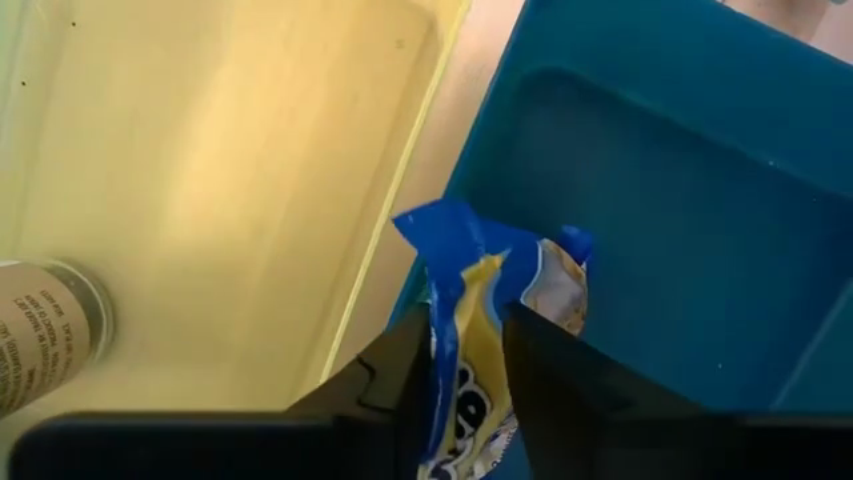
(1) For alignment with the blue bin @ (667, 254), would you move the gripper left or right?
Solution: Right
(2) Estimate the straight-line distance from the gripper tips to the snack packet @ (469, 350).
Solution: About 1.9 cm
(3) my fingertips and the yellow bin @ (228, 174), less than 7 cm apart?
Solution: Nope
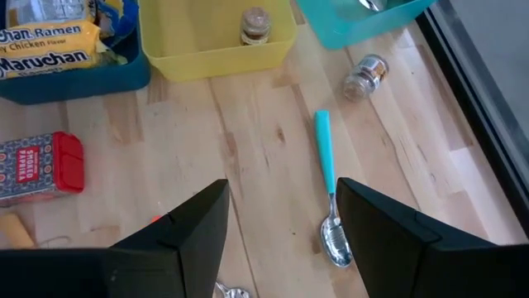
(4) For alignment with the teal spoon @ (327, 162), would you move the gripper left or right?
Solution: Right
